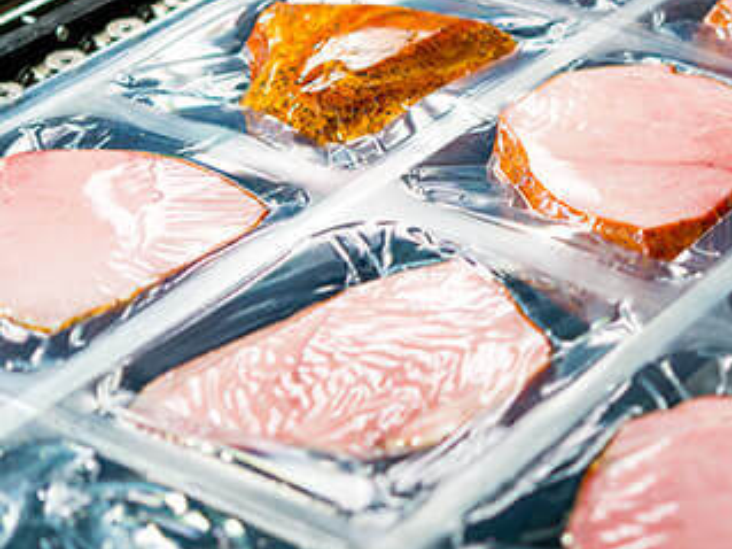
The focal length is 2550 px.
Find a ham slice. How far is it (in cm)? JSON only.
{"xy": [359, 370], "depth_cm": 79.8}
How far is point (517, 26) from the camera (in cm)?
99.4
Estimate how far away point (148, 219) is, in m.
0.863
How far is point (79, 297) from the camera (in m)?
0.827
